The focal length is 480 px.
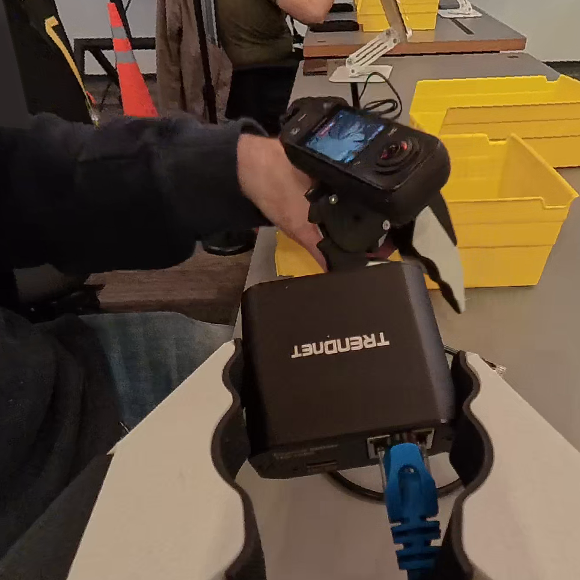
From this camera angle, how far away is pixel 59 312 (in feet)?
5.14

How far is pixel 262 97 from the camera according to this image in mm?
2385

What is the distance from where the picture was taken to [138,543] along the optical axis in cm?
7.0

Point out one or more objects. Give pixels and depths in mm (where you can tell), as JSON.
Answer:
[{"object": "black switch", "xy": [336, 357], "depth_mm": 120}, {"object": "blue ethernet cord", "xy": [410, 500]}]

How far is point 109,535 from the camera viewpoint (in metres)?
0.07

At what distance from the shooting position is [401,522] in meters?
0.10
